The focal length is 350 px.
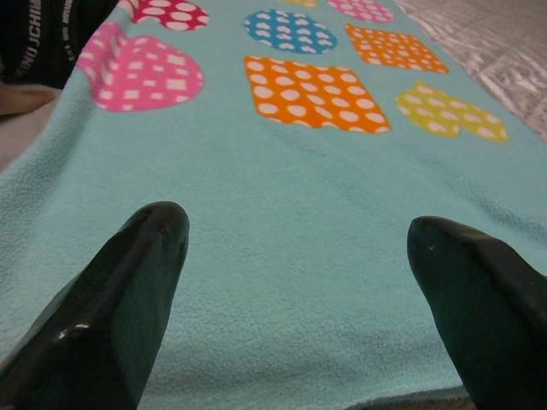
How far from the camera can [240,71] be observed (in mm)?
369

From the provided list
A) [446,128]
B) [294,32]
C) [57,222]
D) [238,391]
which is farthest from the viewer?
[294,32]

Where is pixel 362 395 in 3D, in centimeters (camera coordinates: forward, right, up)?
(17.3, 4.2, -9.6)

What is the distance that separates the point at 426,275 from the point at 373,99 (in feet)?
1.074

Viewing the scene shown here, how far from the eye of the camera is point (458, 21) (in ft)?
2.339

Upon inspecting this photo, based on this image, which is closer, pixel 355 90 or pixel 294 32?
pixel 355 90

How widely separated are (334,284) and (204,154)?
136mm

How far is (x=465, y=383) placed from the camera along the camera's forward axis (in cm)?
7.6

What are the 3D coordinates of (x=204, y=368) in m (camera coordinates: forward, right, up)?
(0.165, -0.035, -0.079)

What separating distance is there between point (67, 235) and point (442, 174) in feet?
0.947

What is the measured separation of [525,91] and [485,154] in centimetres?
25.3

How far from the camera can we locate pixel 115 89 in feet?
0.984

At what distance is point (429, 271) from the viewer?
9.2 centimetres

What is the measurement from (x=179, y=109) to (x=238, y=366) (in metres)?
0.214

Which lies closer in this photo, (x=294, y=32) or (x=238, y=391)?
(x=238, y=391)

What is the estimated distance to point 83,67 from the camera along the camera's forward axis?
0.281 meters

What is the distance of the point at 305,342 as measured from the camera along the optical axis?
0.582 ft

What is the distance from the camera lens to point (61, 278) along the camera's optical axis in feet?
0.567

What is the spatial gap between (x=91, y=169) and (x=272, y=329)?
15.6 centimetres

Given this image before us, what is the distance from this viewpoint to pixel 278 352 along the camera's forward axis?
0.173m

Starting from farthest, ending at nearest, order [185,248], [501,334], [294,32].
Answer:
1. [294,32]
2. [185,248]
3. [501,334]

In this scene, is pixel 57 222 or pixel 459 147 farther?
pixel 459 147

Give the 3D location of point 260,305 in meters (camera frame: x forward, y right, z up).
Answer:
(0.184, -0.010, -0.054)
